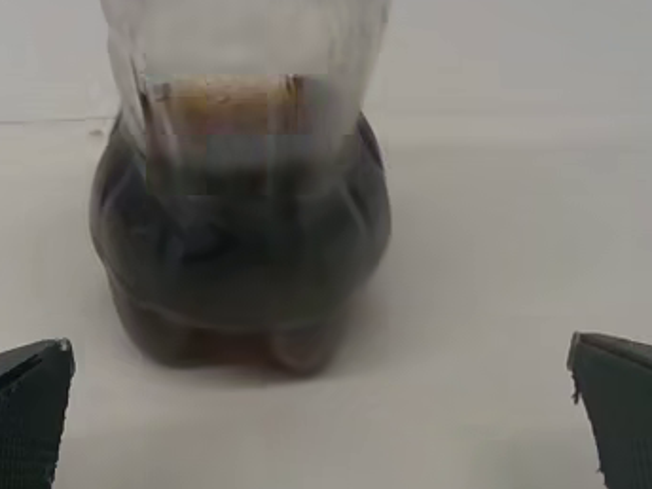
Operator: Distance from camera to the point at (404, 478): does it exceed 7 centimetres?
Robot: yes
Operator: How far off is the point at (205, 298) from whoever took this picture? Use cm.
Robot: 11.2 centimetres
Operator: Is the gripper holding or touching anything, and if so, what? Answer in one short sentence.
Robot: The gripper isn't holding or touching anything.
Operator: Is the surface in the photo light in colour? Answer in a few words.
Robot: Yes, it's whitish.
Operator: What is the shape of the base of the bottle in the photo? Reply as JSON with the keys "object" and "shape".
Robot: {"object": "bottle base", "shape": "rounded with bumpy lobes"}
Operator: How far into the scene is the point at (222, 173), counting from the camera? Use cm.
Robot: 10.7 centimetres
